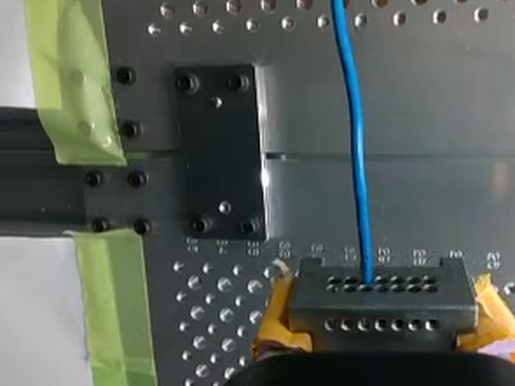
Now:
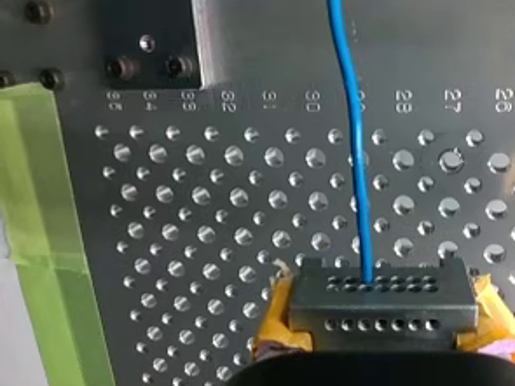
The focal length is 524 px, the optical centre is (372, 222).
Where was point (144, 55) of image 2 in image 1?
[222, 216]
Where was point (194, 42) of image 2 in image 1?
[262, 207]
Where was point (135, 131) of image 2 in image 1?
[207, 267]
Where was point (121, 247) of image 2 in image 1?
[186, 355]
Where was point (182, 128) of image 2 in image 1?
[246, 266]
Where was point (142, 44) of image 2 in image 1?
[221, 208]
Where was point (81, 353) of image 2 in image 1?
out of view
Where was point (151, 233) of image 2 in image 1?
[212, 345]
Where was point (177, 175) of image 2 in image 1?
[238, 301]
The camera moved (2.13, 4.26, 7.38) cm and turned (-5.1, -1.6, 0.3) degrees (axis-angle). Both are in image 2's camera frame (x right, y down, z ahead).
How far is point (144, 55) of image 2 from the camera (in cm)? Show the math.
Match in image 1: (222, 216)
Lens distortion: small
With the camera's turn undone = (222, 216) rotated by (5.1, 1.6, -0.3) degrees = (237, 170)
Disparity in y = 170 - 55 = 115 px
Pixels from centre = 170 - 222 = -52 px
Depth = (focal length × move down - pixels from centre × move ahead) / disparity = (524 × 4.26 - (-52) × 7.38) / 115 = (2232.24 - (-383.76)) / 115 = 2616 / 115 = 22.7 cm
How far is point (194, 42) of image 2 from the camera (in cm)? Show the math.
Match in image 1: (262, 207)
Lens distortion: small
With the camera's turn undone = (262, 207) rotated by (5.1, 1.6, -0.3) degrees = (276, 161)
Disparity in y = 161 - 42 = 119 px
Pixels from centre = 161 - 222 = -61 px
Depth = (focal length × move down - pixels from centre × move ahead) / disparity = (524 × 4.26 - (-61) × 7.38) / 119 = (2232.24 - (-450.18)) / 119 = 2682.42 / 119 = 22.5 cm
